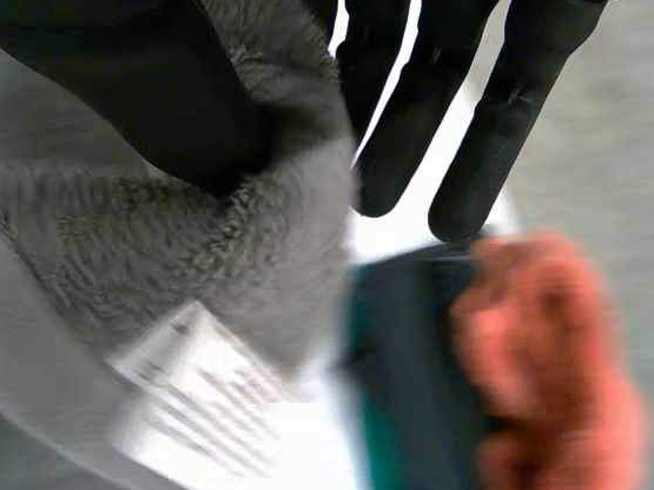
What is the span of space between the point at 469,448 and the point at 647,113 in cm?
47.0

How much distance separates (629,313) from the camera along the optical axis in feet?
2.060

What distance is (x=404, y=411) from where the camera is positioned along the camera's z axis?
0.939 ft

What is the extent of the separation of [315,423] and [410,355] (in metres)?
0.088

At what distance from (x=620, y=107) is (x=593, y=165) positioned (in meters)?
0.074

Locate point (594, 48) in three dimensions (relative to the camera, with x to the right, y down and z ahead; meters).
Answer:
(0.313, -0.230, 0.539)

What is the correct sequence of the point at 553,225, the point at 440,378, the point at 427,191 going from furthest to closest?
the point at 553,225
the point at 427,191
the point at 440,378

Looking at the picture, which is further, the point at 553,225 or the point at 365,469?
the point at 553,225

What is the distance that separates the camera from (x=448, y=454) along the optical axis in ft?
0.923

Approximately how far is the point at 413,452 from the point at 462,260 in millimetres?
122

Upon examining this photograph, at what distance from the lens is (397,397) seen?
0.287m

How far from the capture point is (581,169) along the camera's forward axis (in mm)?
595

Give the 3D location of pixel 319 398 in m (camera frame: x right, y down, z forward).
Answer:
(-0.005, 0.106, 0.324)

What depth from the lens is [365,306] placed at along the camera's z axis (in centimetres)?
28.8

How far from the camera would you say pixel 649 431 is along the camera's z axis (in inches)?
26.43

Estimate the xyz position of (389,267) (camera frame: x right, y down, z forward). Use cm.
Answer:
(3.9, 1.4, 29.1)

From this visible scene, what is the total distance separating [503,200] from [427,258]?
0.408 m

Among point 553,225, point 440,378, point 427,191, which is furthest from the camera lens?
point 553,225

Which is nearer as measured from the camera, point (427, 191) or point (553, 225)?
point (427, 191)

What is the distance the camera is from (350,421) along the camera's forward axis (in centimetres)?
33.9

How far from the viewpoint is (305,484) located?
0.302 metres

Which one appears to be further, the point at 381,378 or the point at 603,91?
the point at 603,91

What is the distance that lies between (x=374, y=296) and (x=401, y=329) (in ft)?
0.082
